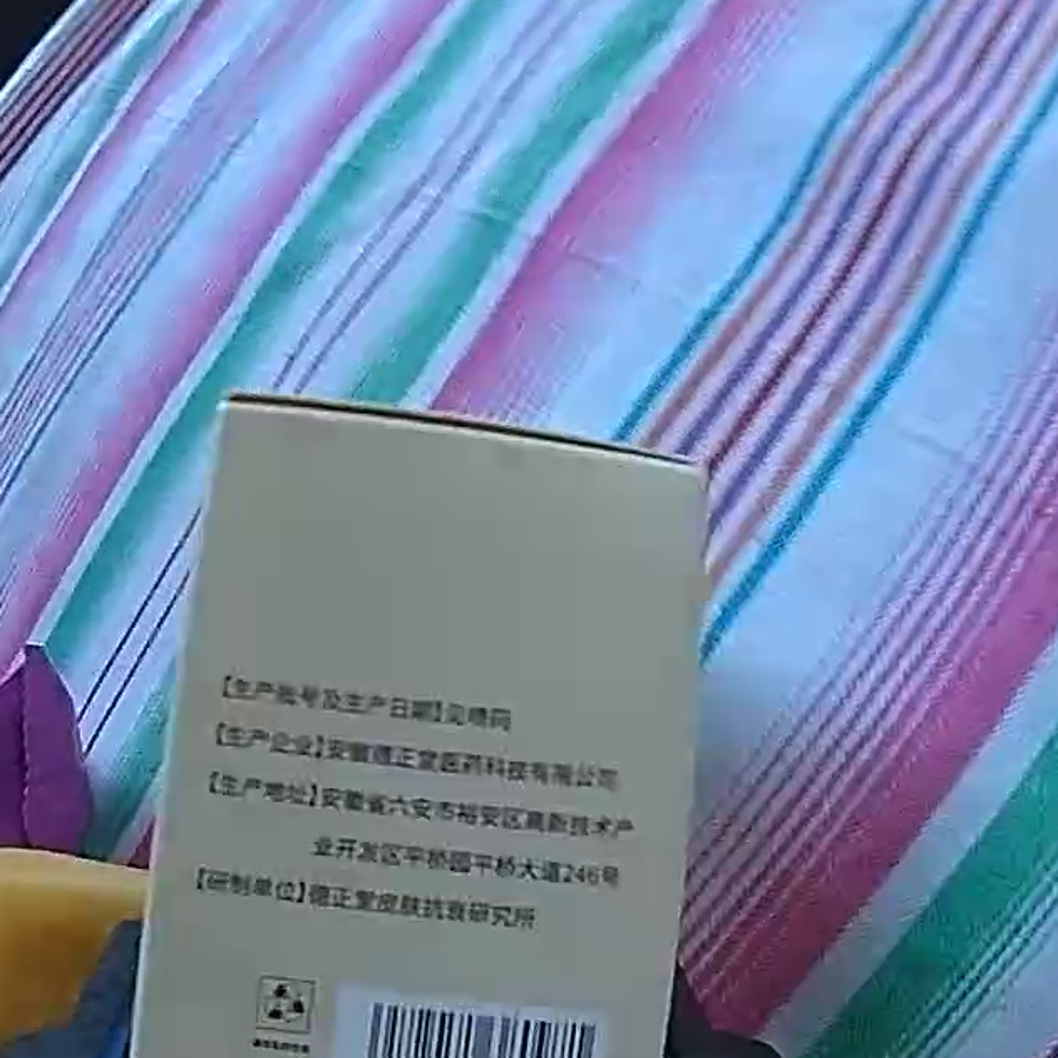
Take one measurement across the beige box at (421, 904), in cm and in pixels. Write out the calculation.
Physical size ≈ 4.9 cm
Edges: (149, 870), (680, 937)
Size in the image = √((680 - 149)² + (937 - 870)²) = 535 px
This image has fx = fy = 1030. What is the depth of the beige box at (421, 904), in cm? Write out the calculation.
Depth = focal length · physical size / size in the image = 1030 · 4.9 / 535 = 9.4 cm
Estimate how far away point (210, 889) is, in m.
0.091
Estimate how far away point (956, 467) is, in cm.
12.1
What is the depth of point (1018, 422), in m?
0.116
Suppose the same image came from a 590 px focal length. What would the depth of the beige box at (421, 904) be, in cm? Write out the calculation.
Depth = focal length · physical size / size in the image = 590 · 4.9 / 535 = 5.4 cm
